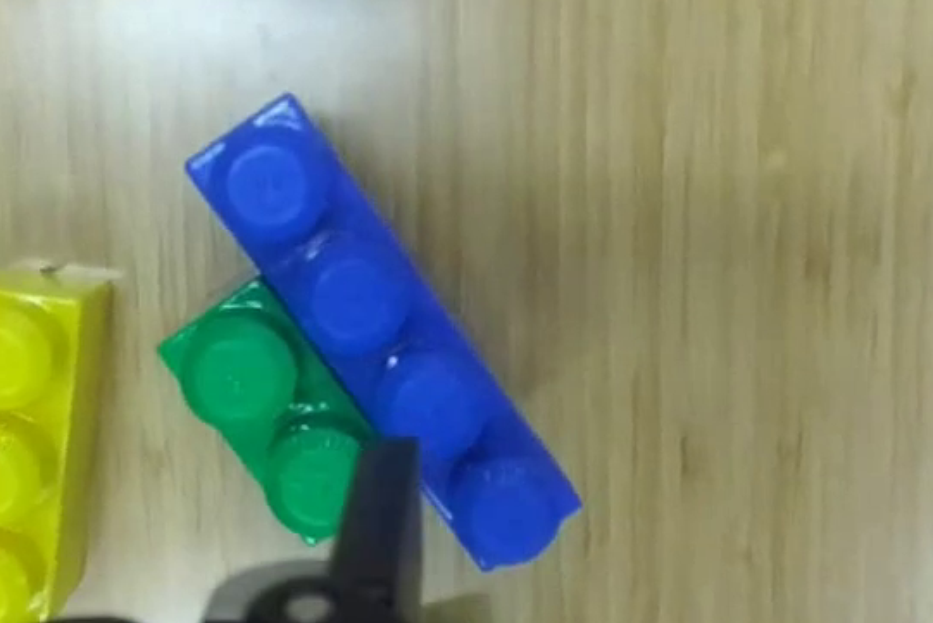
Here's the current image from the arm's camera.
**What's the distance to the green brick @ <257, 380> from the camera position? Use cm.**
28.8 cm.

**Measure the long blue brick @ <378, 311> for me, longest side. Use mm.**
120 mm.

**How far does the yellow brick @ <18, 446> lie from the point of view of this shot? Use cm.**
32.5 cm.

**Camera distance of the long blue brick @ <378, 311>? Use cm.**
28.6 cm.

